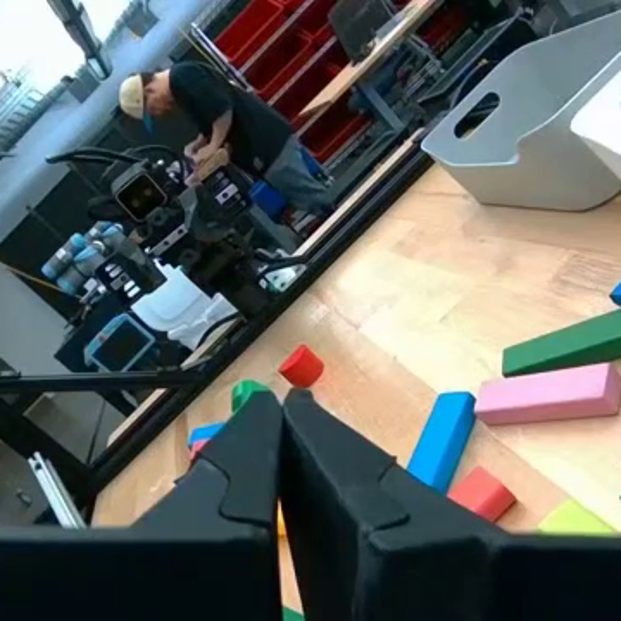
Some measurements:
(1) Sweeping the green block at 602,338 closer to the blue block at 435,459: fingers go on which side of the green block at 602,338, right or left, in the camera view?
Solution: Right.
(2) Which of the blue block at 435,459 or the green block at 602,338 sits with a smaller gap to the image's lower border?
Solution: The blue block.
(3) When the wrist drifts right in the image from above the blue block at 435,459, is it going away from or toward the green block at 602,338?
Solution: Toward.
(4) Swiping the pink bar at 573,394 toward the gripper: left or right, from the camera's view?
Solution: Left.
